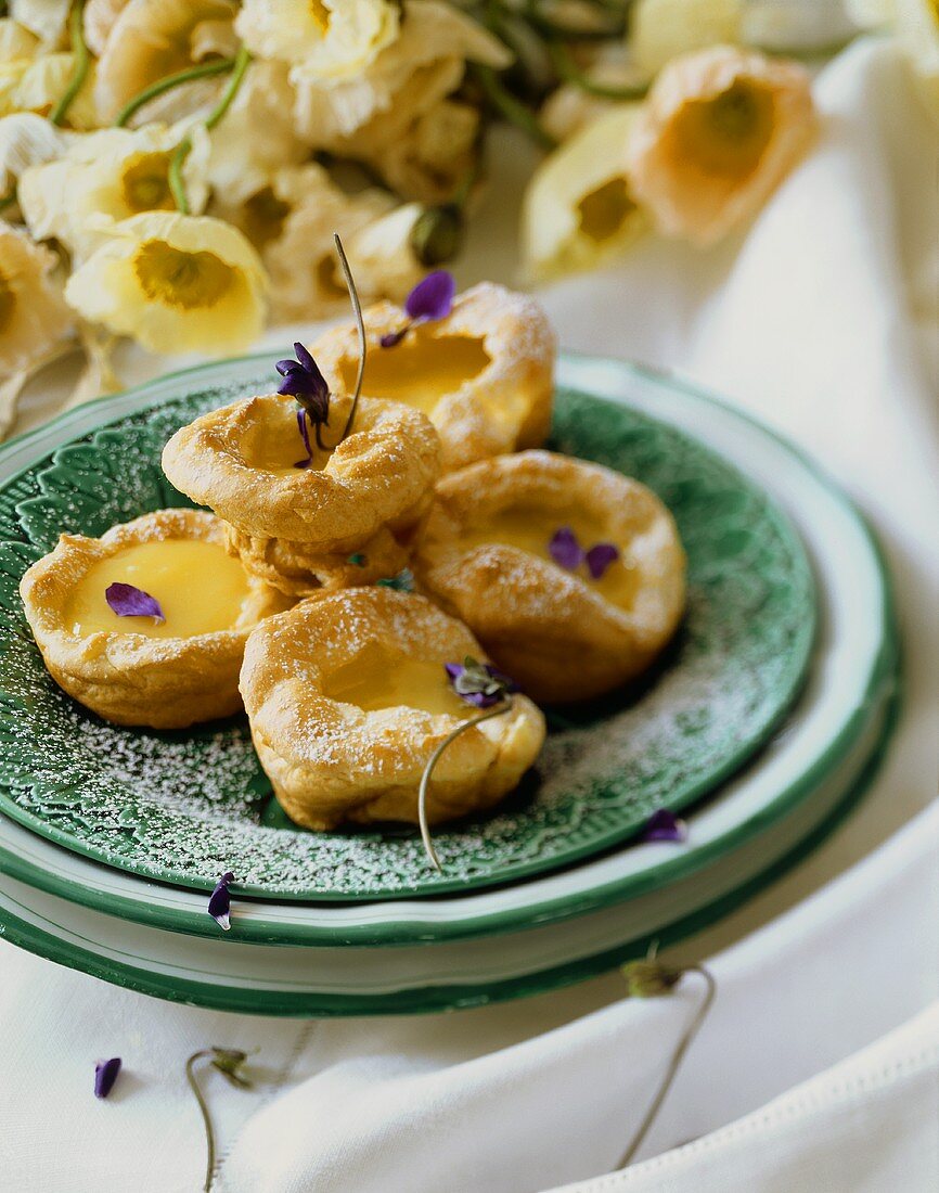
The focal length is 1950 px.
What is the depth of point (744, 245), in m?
0.690
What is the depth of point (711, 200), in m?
0.676
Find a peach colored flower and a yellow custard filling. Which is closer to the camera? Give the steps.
Peach colored flower: pixel (717, 139), depth ~ 66.7 cm
Yellow custard filling: pixel (169, 581), depth ~ 46.7 cm
Depths: 46.7 < 66.7
Closer: yellow custard filling
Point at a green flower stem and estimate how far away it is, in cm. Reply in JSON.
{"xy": [674, 1061], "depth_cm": 45.4}
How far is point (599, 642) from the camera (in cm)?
52.0
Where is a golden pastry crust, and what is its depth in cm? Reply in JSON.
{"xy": [380, 741], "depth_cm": 45.0}
